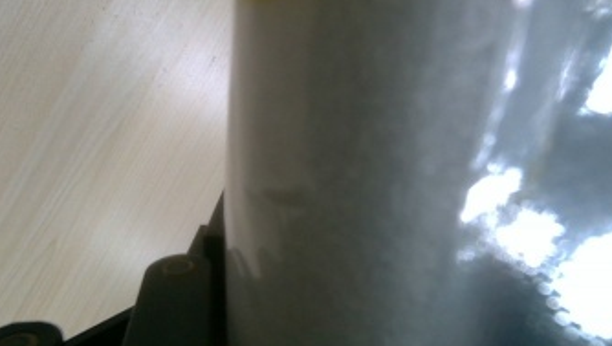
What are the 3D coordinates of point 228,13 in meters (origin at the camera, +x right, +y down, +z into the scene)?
(-0.059, -0.121, 0.301)

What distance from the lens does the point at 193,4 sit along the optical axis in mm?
261

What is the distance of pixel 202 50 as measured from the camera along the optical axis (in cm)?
30.9

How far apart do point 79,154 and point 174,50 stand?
0.328 feet

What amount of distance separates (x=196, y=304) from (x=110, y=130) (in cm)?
26.1

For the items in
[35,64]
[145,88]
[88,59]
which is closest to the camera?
[35,64]

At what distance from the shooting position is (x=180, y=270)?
0.236 ft

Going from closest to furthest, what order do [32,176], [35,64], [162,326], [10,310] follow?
[162,326]
[35,64]
[32,176]
[10,310]

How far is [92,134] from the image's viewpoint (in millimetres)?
272

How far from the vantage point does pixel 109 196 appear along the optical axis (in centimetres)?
35.7

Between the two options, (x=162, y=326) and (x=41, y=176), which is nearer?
(x=162, y=326)

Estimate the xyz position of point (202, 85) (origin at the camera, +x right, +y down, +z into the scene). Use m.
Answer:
(-0.092, -0.078, 0.350)

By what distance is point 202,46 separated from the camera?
12.06 inches

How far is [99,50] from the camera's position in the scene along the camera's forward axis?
0.22m

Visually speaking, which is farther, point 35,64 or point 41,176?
point 41,176

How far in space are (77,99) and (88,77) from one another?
0.054 feet

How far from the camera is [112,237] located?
39.2 centimetres

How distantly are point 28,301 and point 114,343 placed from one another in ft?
1.29

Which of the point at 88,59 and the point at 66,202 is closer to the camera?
the point at 88,59

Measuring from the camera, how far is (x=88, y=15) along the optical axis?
200 mm

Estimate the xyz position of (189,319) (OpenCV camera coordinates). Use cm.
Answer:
(-1.8, 2.2, 6.0)

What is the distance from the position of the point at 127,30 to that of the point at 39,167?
0.11 meters

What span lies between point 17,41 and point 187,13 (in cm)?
11.1
